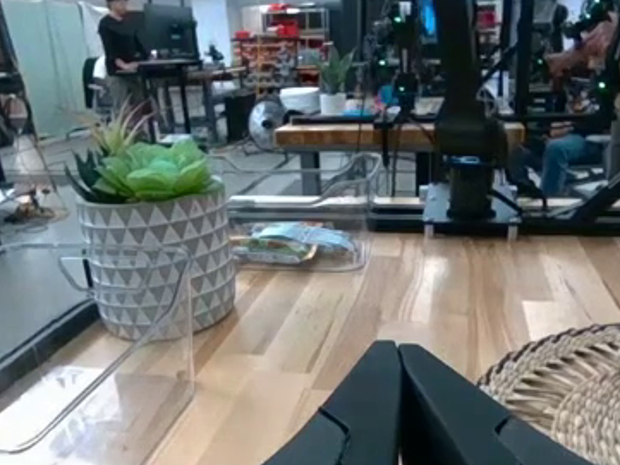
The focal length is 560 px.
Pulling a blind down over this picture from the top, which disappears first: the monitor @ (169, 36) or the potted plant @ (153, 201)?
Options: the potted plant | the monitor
the monitor
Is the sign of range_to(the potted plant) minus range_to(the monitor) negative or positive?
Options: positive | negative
negative
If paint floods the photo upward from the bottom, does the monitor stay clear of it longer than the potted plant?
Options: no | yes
yes
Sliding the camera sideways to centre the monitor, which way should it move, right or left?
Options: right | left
left
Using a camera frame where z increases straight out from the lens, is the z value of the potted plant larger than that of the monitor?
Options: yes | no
no
